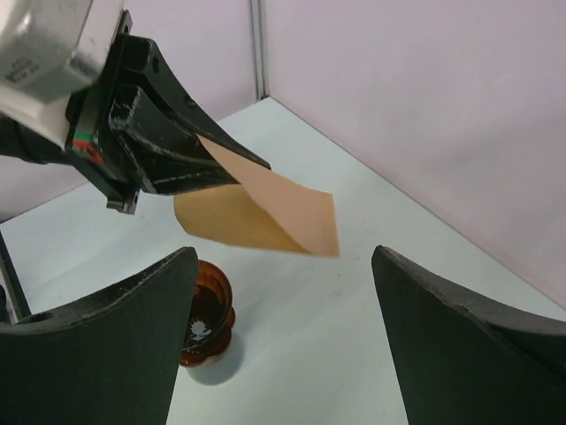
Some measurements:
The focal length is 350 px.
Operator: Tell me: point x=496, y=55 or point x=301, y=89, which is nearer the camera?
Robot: point x=496, y=55
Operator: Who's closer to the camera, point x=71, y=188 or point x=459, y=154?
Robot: point x=459, y=154
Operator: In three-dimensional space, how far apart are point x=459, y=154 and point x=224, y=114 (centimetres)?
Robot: 62.5
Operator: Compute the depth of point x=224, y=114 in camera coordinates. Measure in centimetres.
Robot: 96.3
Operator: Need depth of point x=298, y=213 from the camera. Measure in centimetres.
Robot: 21.1
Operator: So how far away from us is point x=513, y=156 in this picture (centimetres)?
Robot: 52.3
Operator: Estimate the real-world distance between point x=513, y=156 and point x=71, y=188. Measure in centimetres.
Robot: 88.2
